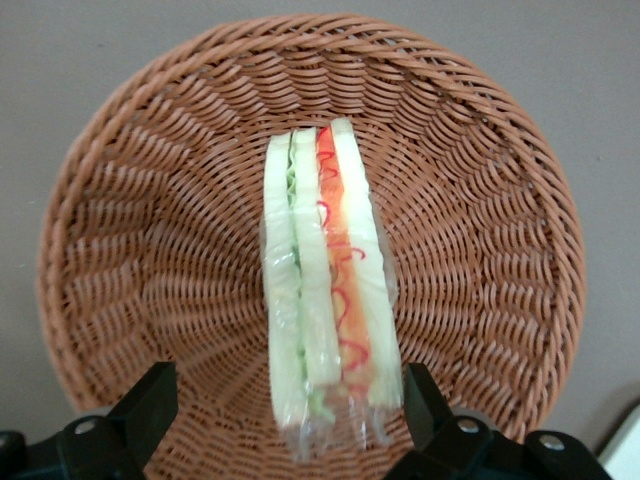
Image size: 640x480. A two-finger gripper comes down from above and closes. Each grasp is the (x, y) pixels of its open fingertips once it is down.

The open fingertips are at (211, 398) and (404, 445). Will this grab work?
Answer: No

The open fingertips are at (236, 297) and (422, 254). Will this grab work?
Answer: Yes

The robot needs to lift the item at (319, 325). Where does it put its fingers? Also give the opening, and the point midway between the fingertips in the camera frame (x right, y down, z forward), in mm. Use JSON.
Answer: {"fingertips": [[252, 306], [412, 275]], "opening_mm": 69, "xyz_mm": [4, 20, 164]}

